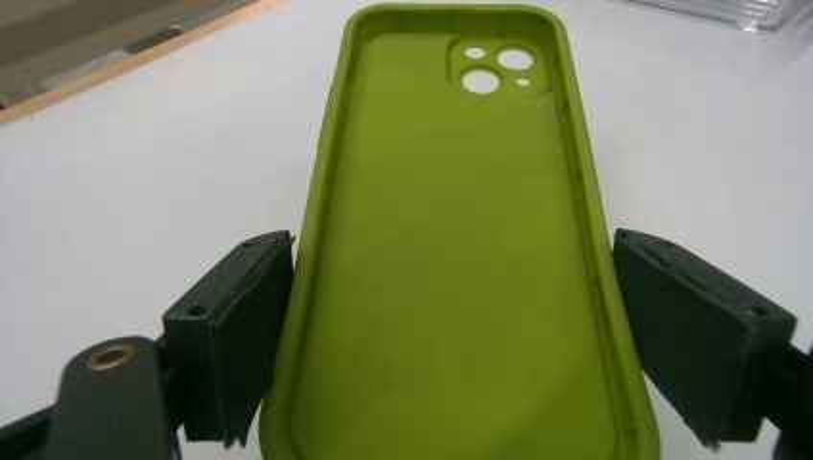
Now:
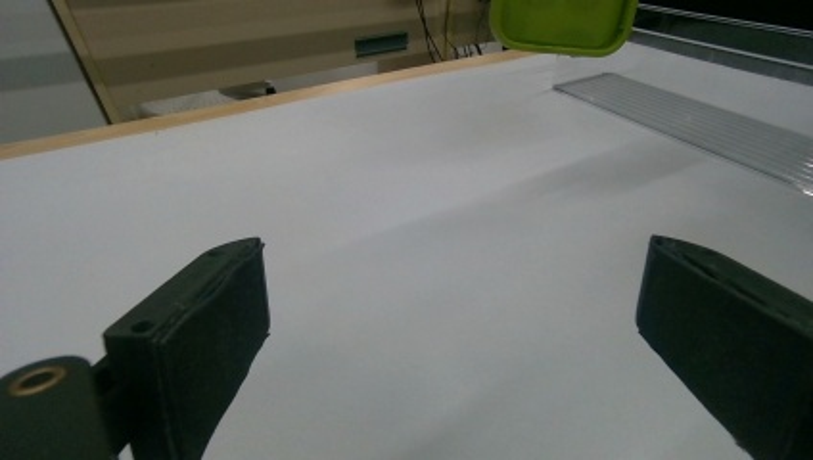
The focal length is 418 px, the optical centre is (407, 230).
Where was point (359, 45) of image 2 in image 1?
out of view
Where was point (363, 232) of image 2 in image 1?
[282, 180]
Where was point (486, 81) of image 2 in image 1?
out of view
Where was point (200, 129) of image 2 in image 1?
[82, 102]
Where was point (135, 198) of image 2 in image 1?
[20, 200]
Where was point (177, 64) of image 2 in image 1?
[60, 28]
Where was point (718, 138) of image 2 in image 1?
out of view
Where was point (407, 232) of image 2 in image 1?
hidden
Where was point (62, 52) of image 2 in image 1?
out of view
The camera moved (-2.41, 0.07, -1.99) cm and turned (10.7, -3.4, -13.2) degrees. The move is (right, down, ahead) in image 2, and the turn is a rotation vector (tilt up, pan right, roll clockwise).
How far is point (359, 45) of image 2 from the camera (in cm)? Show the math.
Same point in image 1: out of view, so can't triangulate
Estimated depth ~ 148.9 cm
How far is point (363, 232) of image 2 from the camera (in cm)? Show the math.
Same point in image 1: (282, 180)
Lens distortion: small
Corrected for the turn = (282, 180) rotated by (-10.7, 3.4, 13.2) degrees = (315, 234)
Parallax in x = 315 - 363 = -48 px
Pixels from centre = 315 - 407 = -92 px
Depth = (focal length * move right - pixels from centre * move ahead) / parallax = (418 * (-2.41) - (-92) * (-1.99)) / (-48) = (-1007.38 - 183.08) / (-48) = -1190.46 / (-48) = 24.8 cm
